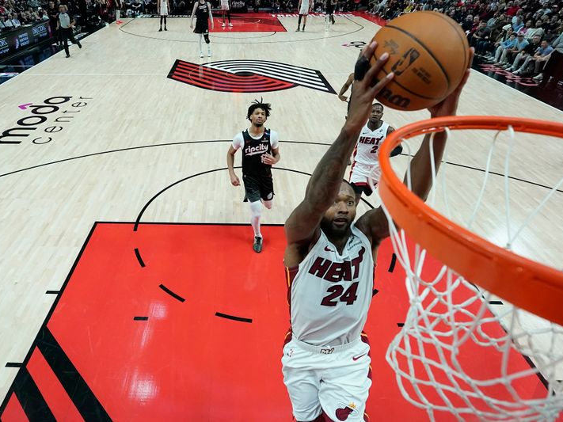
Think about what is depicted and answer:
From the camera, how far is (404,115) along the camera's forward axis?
8.82 metres

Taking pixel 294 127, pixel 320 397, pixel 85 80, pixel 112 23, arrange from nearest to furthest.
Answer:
1. pixel 320 397
2. pixel 294 127
3. pixel 85 80
4. pixel 112 23

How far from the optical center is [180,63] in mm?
12374

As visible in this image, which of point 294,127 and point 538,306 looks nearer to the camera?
point 538,306

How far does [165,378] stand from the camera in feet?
10.5

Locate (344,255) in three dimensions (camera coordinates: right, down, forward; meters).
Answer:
(0.32, 0.23, 2.09)

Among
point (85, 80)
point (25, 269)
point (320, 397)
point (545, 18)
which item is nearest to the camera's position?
point (320, 397)

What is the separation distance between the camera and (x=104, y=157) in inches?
264

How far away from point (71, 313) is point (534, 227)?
5.54 metres

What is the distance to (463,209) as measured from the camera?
555 cm

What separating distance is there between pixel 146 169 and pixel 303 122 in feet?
11.6

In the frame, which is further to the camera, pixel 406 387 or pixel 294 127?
pixel 294 127

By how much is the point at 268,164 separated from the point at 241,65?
8.87 meters

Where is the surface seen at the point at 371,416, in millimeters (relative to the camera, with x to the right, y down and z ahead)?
(658, 1497, 2984)

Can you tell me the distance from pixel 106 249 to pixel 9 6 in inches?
634

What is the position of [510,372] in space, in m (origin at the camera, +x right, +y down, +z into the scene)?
(1.85, 1.30, 3.33)

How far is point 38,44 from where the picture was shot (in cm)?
1445

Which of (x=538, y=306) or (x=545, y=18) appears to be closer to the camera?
(x=538, y=306)

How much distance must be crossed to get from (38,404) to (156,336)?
0.96m

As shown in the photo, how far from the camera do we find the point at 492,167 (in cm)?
694

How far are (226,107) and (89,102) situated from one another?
3107mm

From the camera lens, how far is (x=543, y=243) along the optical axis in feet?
16.6

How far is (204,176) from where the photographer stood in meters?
6.21
